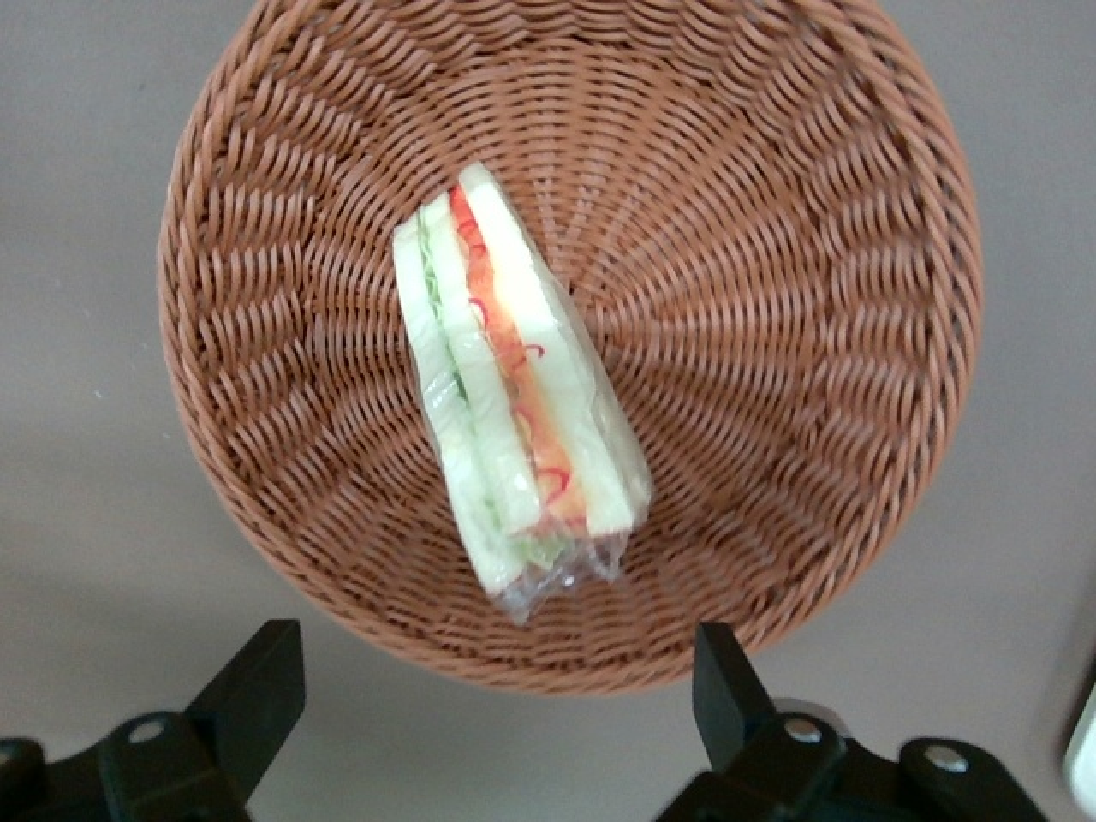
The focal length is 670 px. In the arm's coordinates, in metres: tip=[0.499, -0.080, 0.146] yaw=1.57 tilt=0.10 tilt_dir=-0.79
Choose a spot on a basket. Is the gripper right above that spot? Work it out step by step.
Basket: pixel (737, 175)
Going straight down, the gripper lands at: (512, 597)
Error right in the picture ≈ 0.077 m
Error up in the picture ≈ 0.120 m
Picture right, in the arm's axes = (cos(yaw), sin(yaw)) = (cos(1.57), sin(1.57)) = (0.001, 1.000)
Picture up, in the arm's axes = (-sin(yaw), cos(yaw)) = (-1.000, 0.001)
Move = error right · picture right + error up · picture up = 0.077 · (0.001, 1.000) + 0.120 · (-1.000, 0.001) = (-0.120, 0.077) m
Goal = tip + move = (0.499, -0.080) + (-0.120, 0.077) = (0.379, -0.003) m
Length of the move = √((-0.120)² + 0.077²) = 0.143 m
Lined up (within 0.02 m)? 0.143 ≥ 0.02, so no
